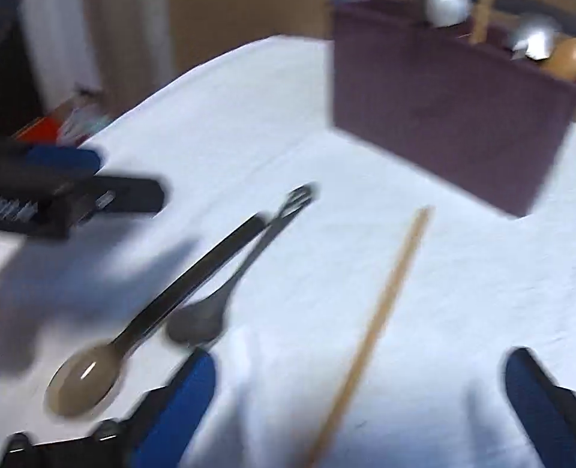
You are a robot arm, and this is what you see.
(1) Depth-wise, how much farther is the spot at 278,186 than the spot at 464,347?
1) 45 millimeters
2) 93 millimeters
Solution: 2) 93 millimeters
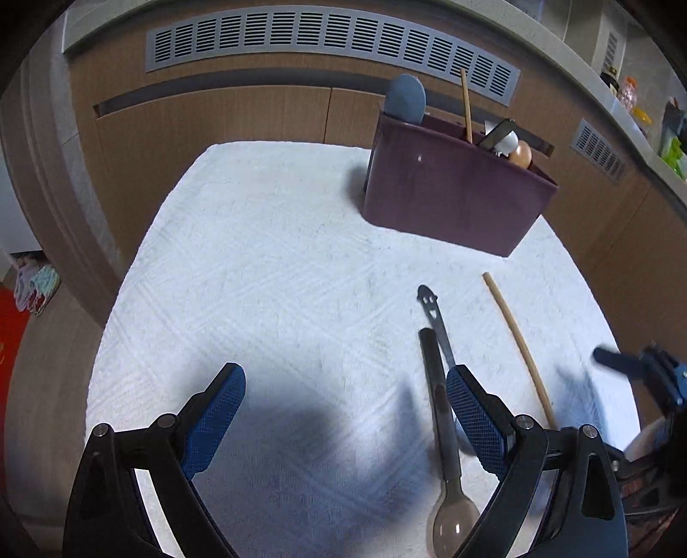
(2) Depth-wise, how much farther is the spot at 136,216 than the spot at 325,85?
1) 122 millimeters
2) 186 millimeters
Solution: 1) 122 millimeters
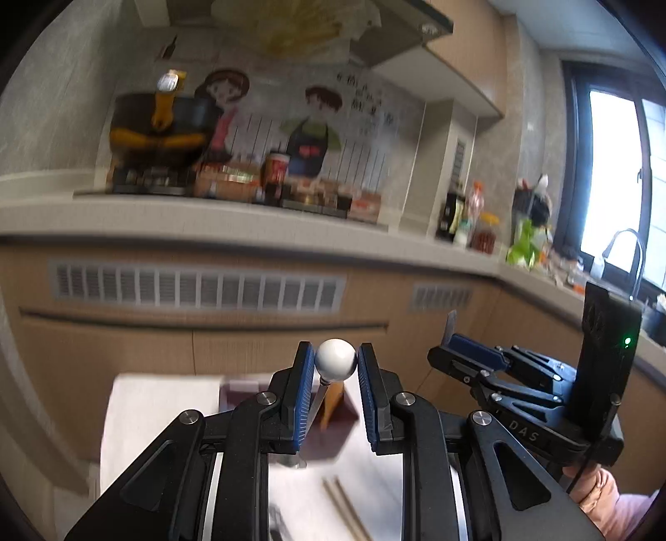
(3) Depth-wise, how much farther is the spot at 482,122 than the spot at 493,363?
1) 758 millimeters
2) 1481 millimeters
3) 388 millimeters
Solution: 1) 758 millimeters
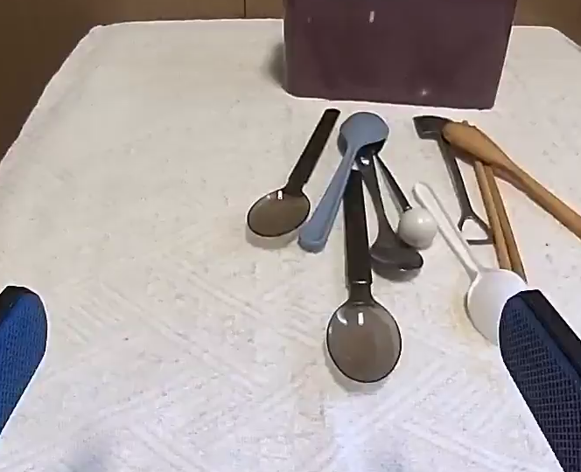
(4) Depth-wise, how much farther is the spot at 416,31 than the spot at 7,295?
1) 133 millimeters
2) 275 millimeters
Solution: 2) 275 millimeters
